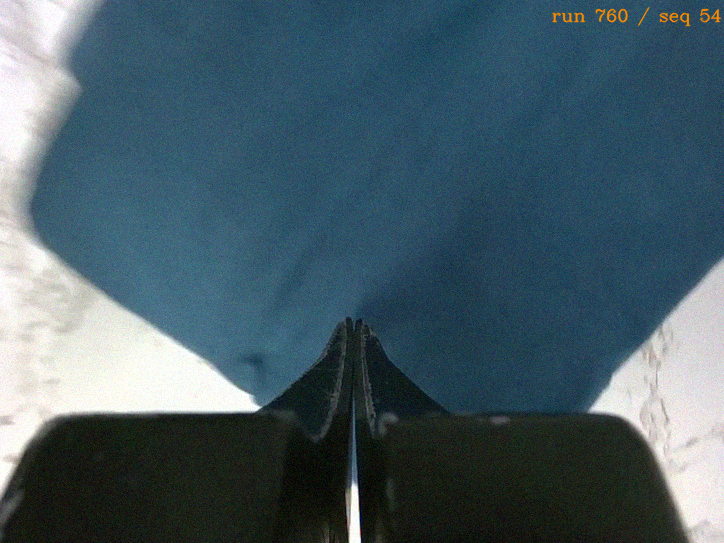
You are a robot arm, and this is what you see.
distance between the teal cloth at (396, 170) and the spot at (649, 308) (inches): 4
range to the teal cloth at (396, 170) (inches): 7
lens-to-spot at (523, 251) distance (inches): 7
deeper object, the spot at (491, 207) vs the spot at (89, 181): spot at (89, 181)
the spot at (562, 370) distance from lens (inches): 7
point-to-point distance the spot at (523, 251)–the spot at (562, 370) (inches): 2
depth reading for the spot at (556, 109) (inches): 6
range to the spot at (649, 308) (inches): 6
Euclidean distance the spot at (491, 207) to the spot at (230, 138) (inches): 4
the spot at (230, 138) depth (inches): 7
